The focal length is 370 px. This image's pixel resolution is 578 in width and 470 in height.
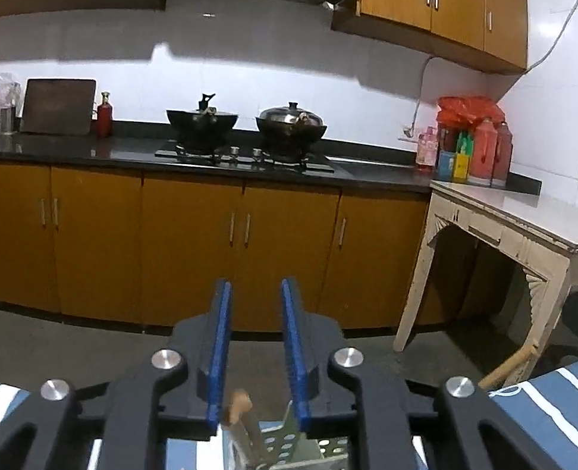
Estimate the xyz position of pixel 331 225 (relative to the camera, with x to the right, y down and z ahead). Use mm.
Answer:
(171, -36, 1466)

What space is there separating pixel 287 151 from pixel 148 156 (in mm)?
602

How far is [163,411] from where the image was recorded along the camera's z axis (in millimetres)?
69

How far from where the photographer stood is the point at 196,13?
157.0 centimetres

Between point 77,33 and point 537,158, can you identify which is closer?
point 77,33

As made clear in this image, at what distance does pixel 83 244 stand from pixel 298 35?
1460 mm

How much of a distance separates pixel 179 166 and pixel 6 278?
970 mm

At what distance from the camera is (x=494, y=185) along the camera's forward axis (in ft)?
5.94

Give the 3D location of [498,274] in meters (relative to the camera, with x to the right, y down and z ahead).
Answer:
(1.132, 0.235, 1.740)

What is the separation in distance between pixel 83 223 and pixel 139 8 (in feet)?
3.71

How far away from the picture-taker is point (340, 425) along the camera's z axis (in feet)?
0.24

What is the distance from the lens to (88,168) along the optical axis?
1.20 m

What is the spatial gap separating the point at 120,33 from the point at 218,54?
539 mm

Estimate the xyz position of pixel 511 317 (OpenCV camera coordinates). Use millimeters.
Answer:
(1300, 504, 1809)

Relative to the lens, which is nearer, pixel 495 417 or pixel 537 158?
pixel 495 417

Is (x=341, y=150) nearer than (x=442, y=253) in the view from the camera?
No

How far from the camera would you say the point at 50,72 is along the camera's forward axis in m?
1.49

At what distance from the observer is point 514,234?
3.176 ft

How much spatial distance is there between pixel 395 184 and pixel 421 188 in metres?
0.13

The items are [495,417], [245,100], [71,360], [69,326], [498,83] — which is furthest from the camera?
[498,83]

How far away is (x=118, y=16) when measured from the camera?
58.43 inches

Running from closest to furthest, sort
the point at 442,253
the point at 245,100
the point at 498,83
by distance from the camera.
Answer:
the point at 442,253
the point at 245,100
the point at 498,83

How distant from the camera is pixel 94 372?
3.832 feet
